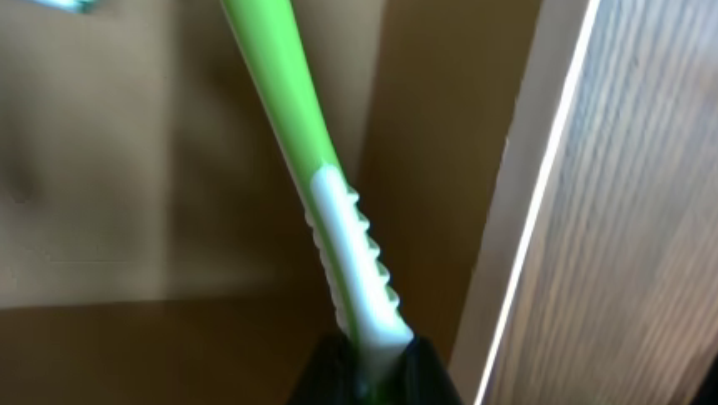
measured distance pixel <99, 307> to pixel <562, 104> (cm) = 17.8
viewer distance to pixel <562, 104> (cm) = 9.9
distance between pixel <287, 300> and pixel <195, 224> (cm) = 4.8
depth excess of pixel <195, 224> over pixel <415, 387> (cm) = 12.6
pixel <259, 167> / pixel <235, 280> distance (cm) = 4.9
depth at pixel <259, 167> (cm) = 19.7
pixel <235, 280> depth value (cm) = 21.7
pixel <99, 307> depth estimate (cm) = 20.3
